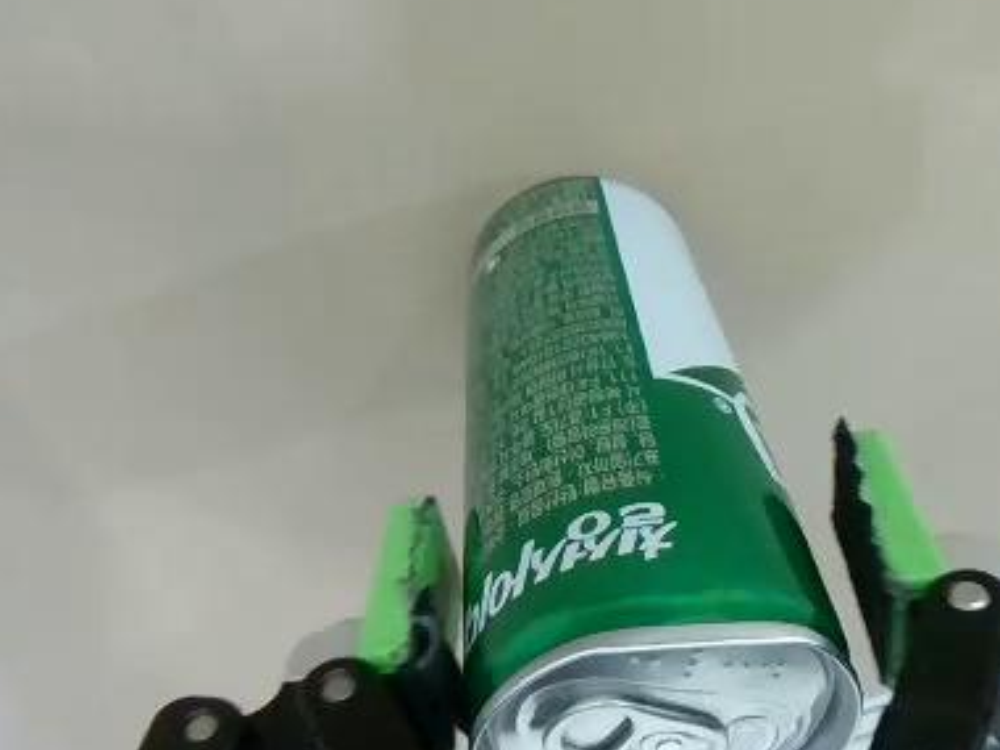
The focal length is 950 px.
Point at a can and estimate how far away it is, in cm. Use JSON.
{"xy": [661, 675], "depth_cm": 10.2}
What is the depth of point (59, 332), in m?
0.223
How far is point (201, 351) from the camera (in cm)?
22.9
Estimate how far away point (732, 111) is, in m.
0.213
